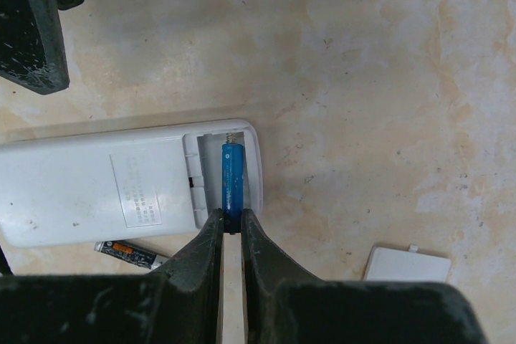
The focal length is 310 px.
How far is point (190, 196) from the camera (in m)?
0.151
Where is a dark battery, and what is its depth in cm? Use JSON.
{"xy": [129, 252], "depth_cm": 17.0}
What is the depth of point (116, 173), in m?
0.145
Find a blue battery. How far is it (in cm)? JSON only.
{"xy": [231, 179], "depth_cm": 14.4}
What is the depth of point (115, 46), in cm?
14.4
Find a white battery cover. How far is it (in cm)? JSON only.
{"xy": [408, 264], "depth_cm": 18.2}
